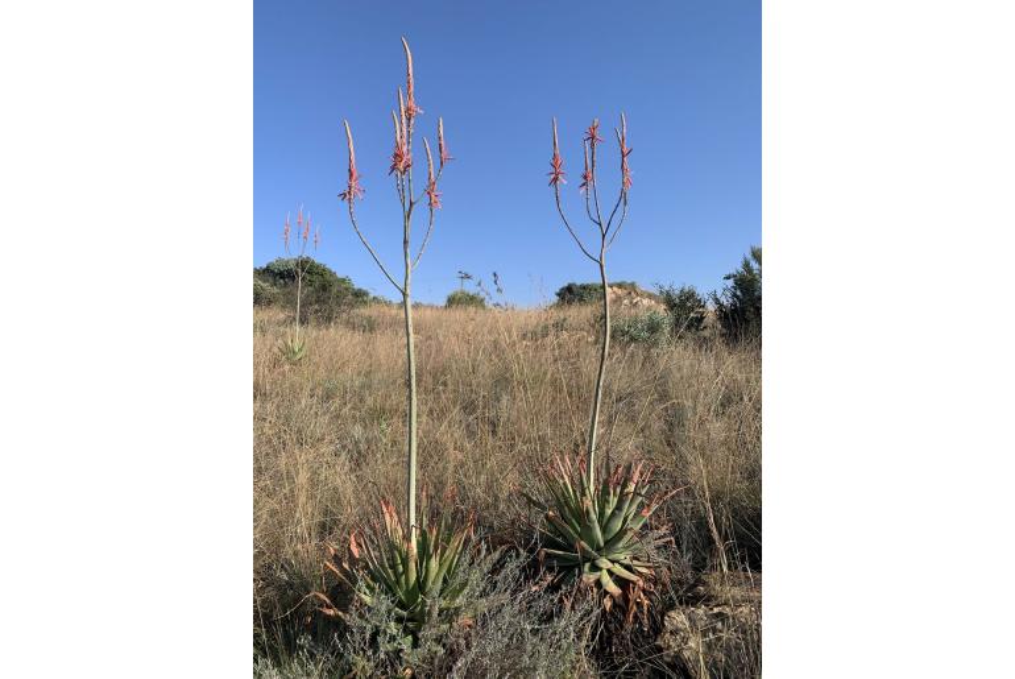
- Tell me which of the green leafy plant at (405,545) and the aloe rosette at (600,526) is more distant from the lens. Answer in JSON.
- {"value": "aloe rosette"}
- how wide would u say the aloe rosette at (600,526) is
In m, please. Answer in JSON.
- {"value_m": 0.66}
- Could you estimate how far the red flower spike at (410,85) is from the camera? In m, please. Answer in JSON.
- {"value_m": 1.94}
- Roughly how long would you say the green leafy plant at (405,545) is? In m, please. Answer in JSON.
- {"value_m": 2.22}
